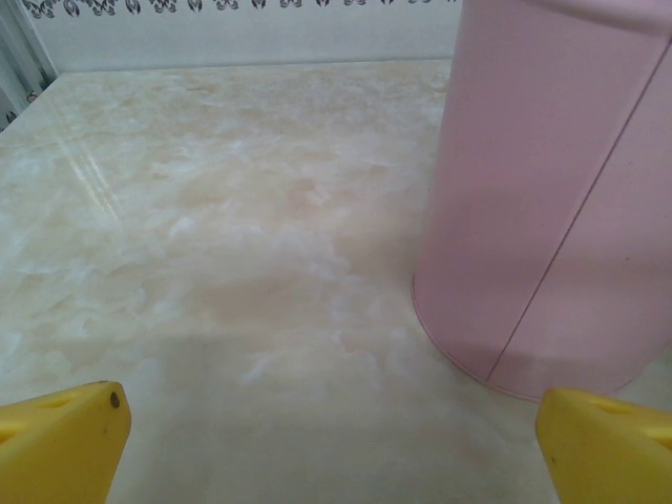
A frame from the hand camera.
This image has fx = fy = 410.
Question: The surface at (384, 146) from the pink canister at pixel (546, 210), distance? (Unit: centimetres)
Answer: I get 19.4 cm.

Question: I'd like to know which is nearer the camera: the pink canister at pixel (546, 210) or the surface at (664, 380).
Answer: the pink canister at pixel (546, 210)

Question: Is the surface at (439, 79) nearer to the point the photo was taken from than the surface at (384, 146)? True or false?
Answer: false

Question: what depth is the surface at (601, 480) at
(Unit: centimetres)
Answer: 7.3 cm or so.

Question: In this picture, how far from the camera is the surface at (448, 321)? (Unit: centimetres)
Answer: It's about 16.5 cm away.

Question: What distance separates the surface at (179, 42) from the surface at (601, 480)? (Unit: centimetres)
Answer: ~46.2 cm

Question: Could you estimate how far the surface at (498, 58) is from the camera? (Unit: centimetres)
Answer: It's 9.6 cm away.

